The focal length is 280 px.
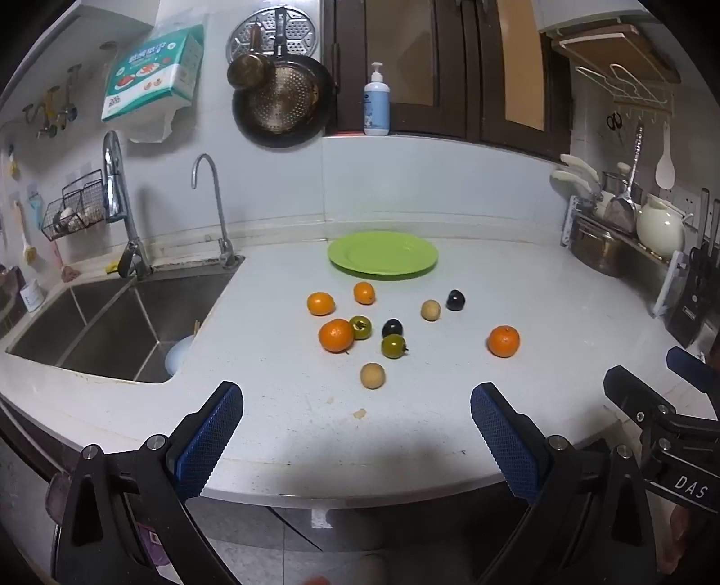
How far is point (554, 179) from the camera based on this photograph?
0.58m

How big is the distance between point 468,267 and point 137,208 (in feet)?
2.82

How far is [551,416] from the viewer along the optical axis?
0.22 m

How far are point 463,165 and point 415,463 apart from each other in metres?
0.64

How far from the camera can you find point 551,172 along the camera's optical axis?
573 millimetres

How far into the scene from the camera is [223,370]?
0.970 feet

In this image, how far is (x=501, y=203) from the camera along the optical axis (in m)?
0.63

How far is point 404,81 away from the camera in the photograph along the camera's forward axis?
0.52m

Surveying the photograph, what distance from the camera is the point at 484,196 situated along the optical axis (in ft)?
2.03

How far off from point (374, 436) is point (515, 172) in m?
0.71

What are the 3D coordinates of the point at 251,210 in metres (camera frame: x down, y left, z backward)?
(-0.231, 0.256, -0.607)

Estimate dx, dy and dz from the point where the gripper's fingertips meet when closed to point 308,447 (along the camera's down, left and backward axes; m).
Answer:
(0.090, 0.042, -0.088)

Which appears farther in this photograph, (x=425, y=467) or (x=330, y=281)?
(x=330, y=281)

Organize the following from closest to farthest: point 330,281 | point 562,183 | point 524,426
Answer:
1. point 524,426
2. point 330,281
3. point 562,183

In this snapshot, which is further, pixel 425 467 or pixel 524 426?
pixel 425 467

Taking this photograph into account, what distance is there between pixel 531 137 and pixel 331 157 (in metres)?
0.59

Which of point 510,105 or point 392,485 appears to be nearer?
point 392,485

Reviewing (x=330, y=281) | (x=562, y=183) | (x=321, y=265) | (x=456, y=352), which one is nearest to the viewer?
(x=456, y=352)

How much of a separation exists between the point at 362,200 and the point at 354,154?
111mm

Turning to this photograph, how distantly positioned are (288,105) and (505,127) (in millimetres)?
568

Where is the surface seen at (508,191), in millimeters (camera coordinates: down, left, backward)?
(-303, -401, -610)

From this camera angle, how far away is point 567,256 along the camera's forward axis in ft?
2.00

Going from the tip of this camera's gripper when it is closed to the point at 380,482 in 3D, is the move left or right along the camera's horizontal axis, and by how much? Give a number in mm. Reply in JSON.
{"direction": "right", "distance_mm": 20}

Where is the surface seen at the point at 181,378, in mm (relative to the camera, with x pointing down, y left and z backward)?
(88, 213, -278)

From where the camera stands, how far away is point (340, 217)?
2.091 feet

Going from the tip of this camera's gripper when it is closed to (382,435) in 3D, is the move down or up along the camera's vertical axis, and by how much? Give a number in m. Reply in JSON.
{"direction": "down", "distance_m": 0.082}

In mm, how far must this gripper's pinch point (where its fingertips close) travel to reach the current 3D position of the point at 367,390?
154
